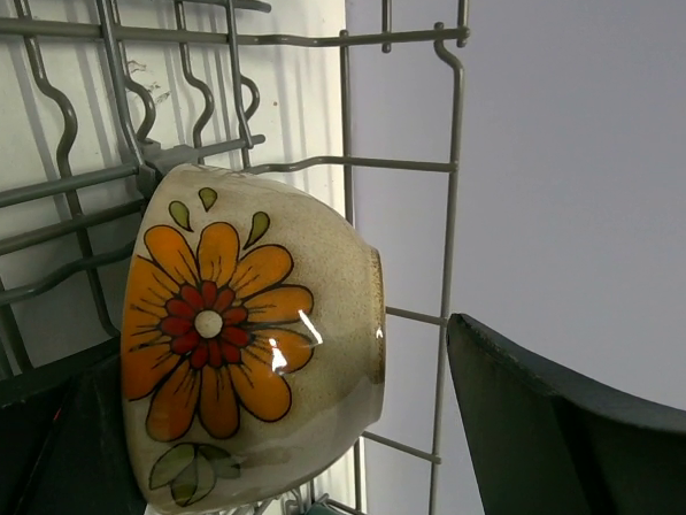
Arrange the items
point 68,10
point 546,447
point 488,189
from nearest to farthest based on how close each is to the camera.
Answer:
point 546,447 < point 68,10 < point 488,189

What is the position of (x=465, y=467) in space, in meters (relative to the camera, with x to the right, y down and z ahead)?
(0.108, 0.184, 0.390)

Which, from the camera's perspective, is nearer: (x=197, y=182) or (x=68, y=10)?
(x=197, y=182)

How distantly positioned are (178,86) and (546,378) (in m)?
0.168

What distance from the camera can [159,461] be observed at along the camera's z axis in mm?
94

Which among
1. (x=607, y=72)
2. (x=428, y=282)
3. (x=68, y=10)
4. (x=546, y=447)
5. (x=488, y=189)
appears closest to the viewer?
(x=546, y=447)

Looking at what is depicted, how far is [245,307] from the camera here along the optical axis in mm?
99

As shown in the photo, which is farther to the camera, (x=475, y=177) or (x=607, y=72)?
(x=475, y=177)

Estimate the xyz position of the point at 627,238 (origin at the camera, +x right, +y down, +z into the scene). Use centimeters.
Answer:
(17.0, -1.1, 26.9)

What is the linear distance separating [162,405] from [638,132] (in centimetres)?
27.1

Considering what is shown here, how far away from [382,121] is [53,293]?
234 millimetres

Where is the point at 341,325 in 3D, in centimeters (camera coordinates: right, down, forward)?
(0.0, 1.6, 10.5)

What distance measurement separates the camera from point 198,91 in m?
0.190

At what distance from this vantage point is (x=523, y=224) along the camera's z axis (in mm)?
294

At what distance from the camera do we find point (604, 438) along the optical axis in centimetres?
6.2

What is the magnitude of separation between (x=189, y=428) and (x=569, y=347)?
0.939ft

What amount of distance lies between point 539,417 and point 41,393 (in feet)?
0.291

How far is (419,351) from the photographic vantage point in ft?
1.209

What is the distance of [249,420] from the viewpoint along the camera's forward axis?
9.5cm

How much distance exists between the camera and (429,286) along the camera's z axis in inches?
13.51

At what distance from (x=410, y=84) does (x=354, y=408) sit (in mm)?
243

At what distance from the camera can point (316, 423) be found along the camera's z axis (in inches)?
3.99
